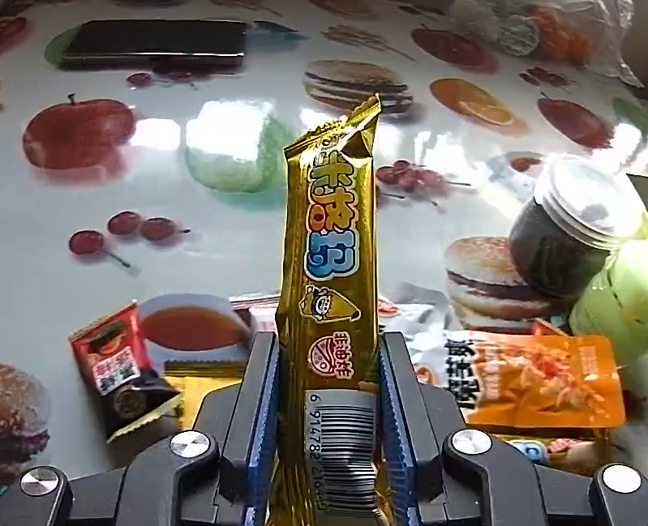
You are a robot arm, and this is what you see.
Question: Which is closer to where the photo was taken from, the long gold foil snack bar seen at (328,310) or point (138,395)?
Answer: the long gold foil snack bar seen at (328,310)

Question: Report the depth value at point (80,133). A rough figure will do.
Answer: 0.31 meters

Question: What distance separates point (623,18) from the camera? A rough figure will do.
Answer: 0.43 meters

